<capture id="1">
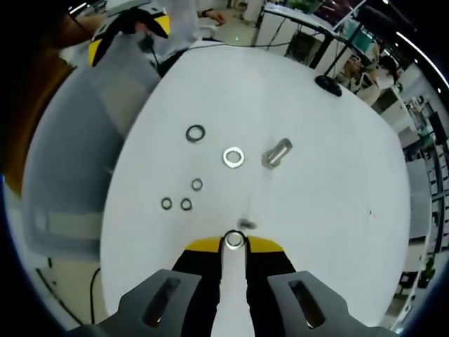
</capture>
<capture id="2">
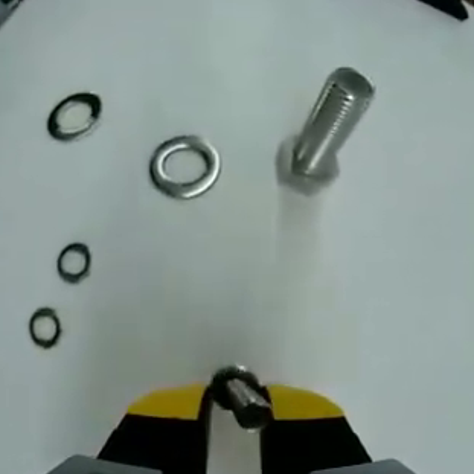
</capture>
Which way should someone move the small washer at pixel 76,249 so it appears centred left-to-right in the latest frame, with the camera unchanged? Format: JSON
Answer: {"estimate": "right"}
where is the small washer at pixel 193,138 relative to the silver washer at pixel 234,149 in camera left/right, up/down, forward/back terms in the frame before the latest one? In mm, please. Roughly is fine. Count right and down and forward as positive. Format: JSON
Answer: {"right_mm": -68, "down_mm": -19, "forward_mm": -1}
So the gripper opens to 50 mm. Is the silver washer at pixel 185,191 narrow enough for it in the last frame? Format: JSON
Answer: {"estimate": true}
